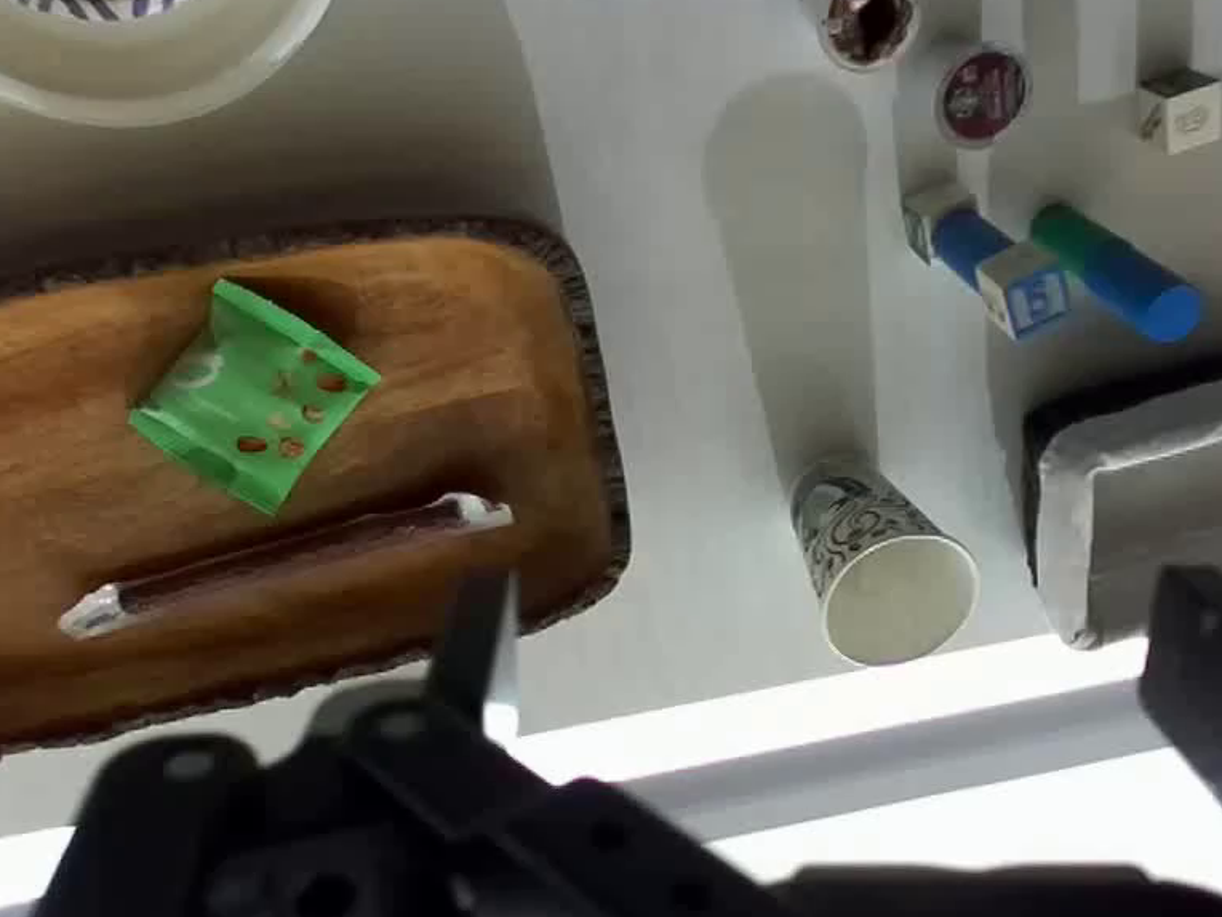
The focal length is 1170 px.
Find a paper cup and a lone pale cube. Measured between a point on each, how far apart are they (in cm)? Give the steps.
Paper cup: at (886, 560), depth ≈ 62.2 cm
Lone pale cube: at (1179, 111), depth ≈ 59.4 cm
Difference in the image plane ≈ 26.9 cm
Depth difference = 62.2 - 59.4 = 2.8 cm
Distance = √(difference in the image plane² + depth difference²) = √(26.9² + 2.8²) = 27.0 cm
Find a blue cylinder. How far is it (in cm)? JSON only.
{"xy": [966, 242], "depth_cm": 57.9}
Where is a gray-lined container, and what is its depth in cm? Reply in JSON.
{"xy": [1206, 424], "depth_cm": 63.4}
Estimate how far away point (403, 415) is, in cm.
63.1
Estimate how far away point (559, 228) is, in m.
0.607
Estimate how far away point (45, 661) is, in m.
0.675
